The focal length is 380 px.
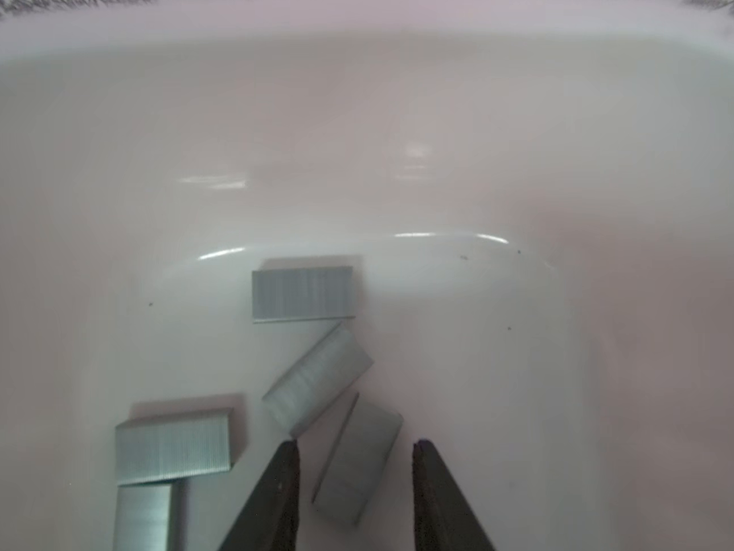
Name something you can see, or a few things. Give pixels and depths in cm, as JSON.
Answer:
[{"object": "staples", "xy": [301, 293], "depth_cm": 10.1}]

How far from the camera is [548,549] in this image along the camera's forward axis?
104mm

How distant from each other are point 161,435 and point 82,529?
1.09 inches

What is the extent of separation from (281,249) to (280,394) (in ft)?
0.115

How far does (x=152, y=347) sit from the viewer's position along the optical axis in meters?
0.098

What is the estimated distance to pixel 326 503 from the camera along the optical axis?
9.8 cm

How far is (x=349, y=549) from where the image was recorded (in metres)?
0.099

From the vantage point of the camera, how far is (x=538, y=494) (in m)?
0.105

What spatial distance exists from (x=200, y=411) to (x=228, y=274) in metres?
0.033

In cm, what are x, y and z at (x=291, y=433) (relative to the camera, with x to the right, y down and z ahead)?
(-1.9, 3.7, 10.0)

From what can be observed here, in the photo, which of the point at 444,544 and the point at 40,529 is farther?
the point at 40,529

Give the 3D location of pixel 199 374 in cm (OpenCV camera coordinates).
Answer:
(-4.3, 2.3, 9.9)

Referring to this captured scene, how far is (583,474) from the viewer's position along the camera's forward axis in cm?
10.6

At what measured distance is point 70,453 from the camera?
95 millimetres

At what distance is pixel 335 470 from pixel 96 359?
0.066 meters

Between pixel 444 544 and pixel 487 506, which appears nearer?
pixel 444 544

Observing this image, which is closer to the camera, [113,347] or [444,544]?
[444,544]

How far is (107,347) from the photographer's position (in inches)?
3.83
